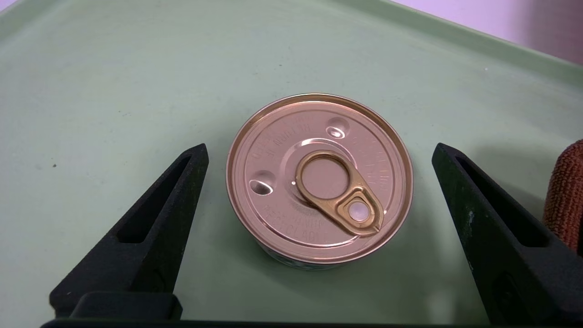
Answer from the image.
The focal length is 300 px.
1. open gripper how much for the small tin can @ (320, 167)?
6.6 centimetres
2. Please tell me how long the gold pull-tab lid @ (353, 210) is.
3.5 centimetres
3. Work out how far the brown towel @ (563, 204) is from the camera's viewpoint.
9.4 centimetres
